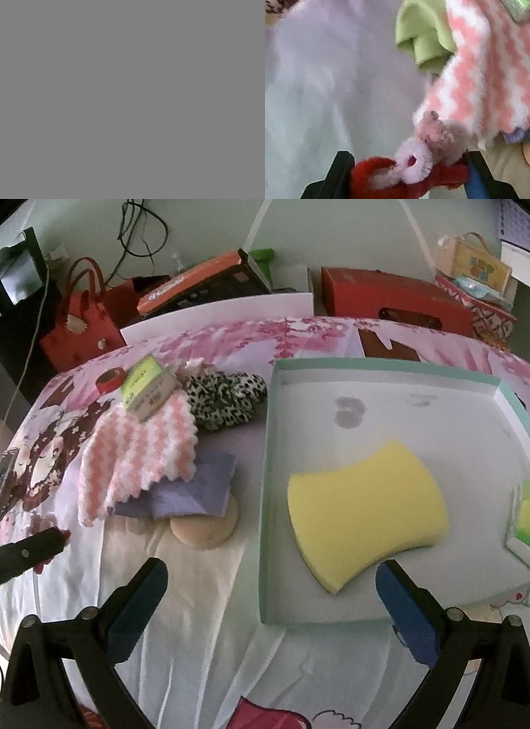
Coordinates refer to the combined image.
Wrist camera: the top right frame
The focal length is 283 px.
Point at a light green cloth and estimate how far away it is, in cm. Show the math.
Location: (419, 28)
Opposite edges: (394, 33), (447, 21)
Apparent size = √((447 − 394)² + (33 − 21)²) = 54 px
True size ≈ 3.7 cm
Depth = focal length × true size ÷ apparent size = 283 × 3.7 ÷ 54 = 19.4 cm
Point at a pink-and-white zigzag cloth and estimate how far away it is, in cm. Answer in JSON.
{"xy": [504, 65], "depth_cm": 16.9}
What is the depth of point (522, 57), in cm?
17.3
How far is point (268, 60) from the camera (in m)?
0.17
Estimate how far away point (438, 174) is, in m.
0.10
